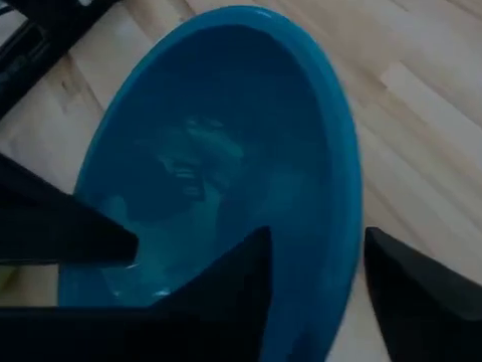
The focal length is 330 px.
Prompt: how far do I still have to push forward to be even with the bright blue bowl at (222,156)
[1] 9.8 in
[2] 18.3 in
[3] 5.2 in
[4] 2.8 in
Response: 4

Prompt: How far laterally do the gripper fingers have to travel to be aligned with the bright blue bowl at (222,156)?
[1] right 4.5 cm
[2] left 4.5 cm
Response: 2

